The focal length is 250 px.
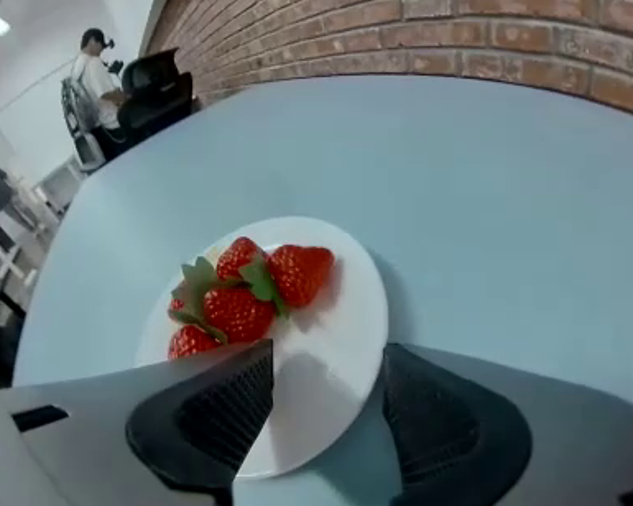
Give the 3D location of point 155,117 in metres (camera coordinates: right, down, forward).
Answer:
(-0.758, -0.607, 0.930)

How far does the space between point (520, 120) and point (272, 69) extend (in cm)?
87.8

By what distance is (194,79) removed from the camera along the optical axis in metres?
1.430

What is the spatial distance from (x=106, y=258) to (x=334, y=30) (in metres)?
0.690

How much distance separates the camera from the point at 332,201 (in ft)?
0.678

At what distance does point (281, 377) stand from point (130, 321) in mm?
134

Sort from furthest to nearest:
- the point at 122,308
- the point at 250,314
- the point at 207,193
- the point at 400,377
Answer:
the point at 207,193, the point at 122,308, the point at 250,314, the point at 400,377

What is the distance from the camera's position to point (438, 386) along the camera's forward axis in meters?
0.069

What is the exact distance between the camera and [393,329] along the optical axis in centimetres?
12.4

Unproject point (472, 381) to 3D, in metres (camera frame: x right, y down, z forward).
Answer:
(0.046, 0.040, 0.064)

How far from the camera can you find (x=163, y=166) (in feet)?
1.365

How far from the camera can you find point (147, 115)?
882 millimetres

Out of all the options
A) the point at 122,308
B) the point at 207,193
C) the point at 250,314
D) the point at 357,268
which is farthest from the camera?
the point at 207,193

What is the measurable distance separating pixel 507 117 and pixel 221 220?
0.356 meters

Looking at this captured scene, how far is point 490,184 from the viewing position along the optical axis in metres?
0.170

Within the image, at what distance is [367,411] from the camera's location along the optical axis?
0.334 feet

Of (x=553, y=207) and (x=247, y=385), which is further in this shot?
(x=553, y=207)

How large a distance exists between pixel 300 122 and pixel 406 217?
0.292 metres

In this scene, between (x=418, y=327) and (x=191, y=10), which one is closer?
(x=418, y=327)

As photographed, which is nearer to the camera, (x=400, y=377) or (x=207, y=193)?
(x=400, y=377)

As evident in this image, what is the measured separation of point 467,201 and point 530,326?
101 mm

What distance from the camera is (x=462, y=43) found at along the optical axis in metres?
0.312

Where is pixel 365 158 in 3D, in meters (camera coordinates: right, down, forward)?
(0.051, -0.098, 0.241)
